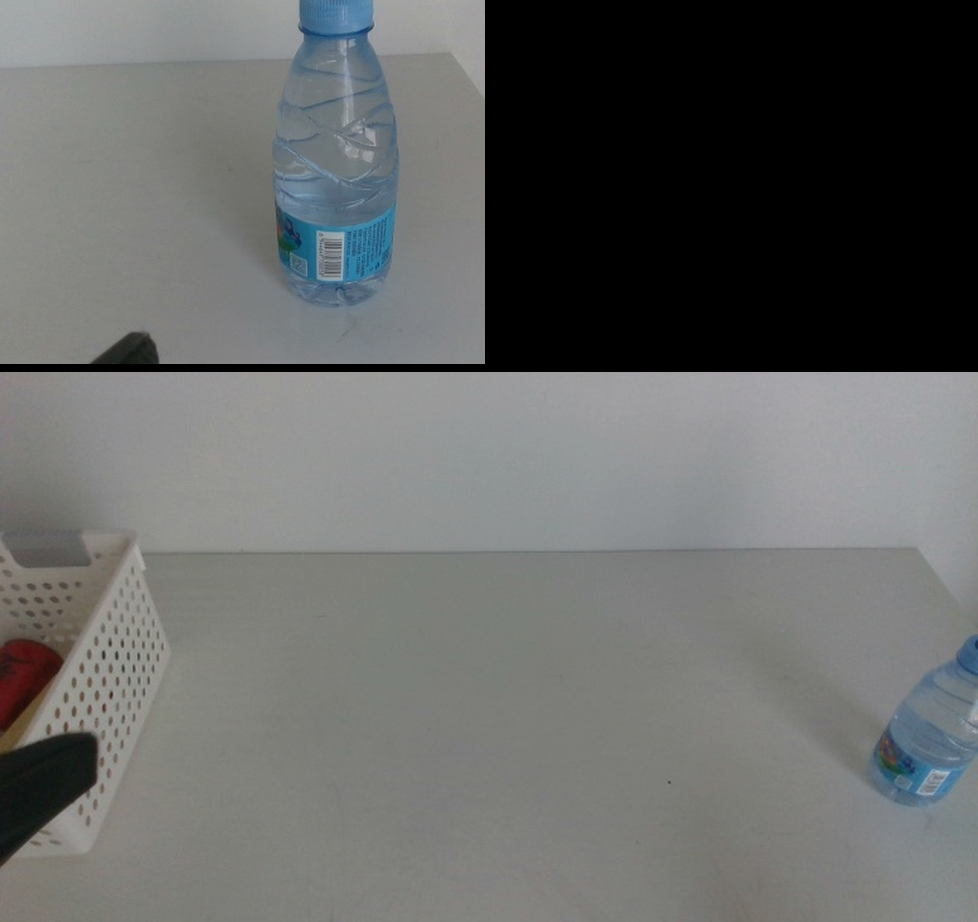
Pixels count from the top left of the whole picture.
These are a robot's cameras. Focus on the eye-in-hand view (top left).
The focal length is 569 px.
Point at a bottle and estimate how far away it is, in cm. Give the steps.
Location: (335, 170)
Endpoints: (272, 149), (398, 149)
Size in pixels = 398 - 272 = 126 px
Physical size ~ 6.2 cm
Distance = focal length * physical size / size in pixels = 569 * 6.2 / 126 = 28.0 cm
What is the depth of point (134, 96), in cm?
54.7
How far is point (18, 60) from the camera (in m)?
0.60
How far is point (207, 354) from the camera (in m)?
0.30
